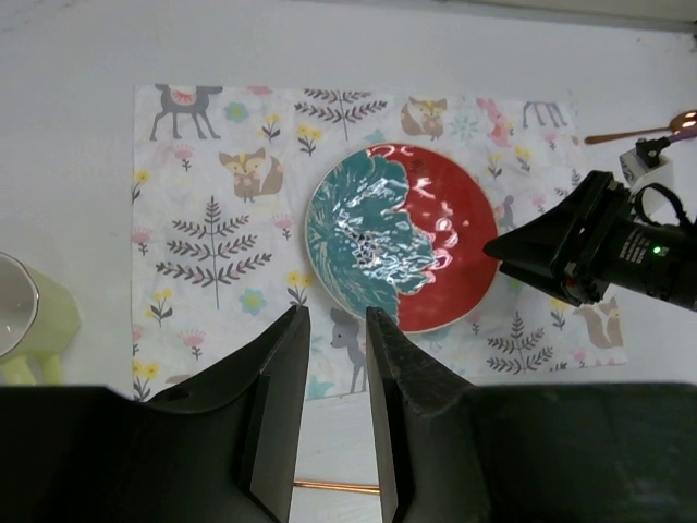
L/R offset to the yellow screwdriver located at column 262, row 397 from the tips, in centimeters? No yellow screwdriver in this image.
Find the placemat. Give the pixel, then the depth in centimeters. column 207, row 185, 44.7 cm
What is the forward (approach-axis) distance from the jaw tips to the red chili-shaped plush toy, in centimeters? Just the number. Can't see any red chili-shaped plush toy.
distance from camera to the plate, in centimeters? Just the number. 47.5
